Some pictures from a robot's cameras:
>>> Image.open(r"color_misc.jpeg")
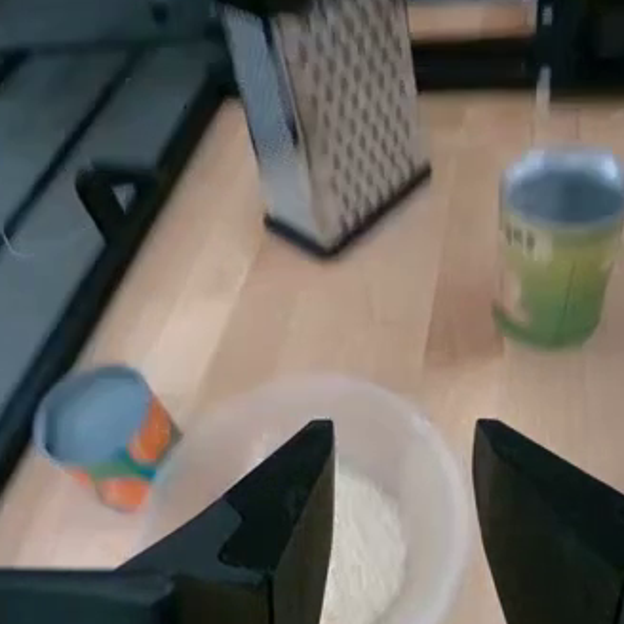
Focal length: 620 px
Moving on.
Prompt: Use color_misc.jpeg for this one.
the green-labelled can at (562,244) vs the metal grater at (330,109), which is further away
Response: metal grater

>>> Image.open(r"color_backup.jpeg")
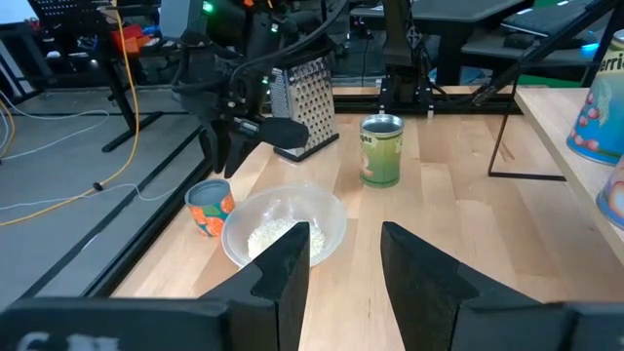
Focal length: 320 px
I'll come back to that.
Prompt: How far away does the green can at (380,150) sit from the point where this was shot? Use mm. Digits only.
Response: 474

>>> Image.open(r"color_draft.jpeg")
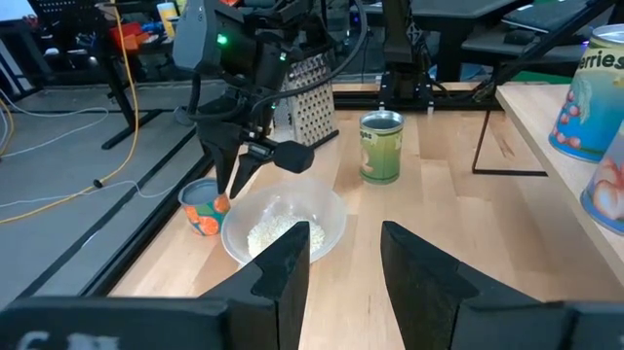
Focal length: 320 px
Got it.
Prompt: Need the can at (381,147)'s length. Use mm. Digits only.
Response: 115

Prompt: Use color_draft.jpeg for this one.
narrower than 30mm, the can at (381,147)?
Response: no

